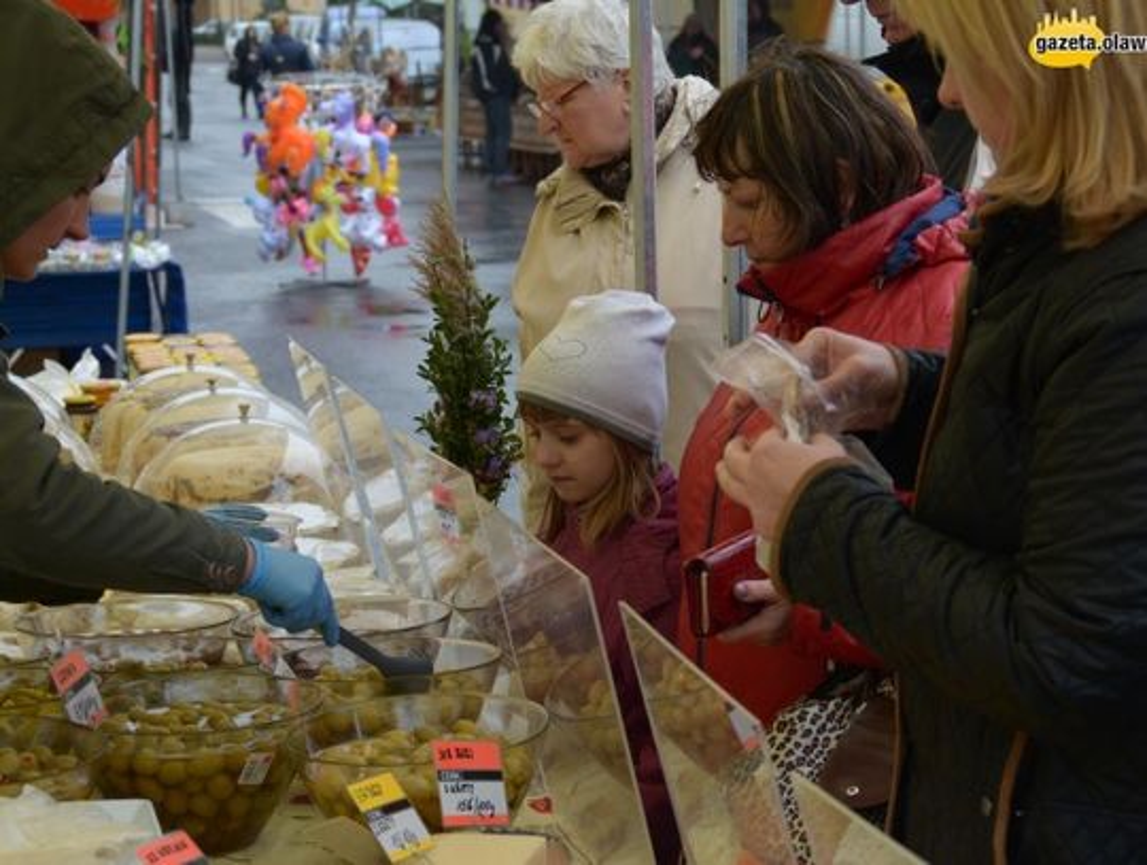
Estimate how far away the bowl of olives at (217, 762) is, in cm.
201.8
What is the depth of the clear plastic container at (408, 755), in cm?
204.3
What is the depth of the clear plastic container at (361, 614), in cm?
252.7
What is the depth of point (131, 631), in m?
2.572
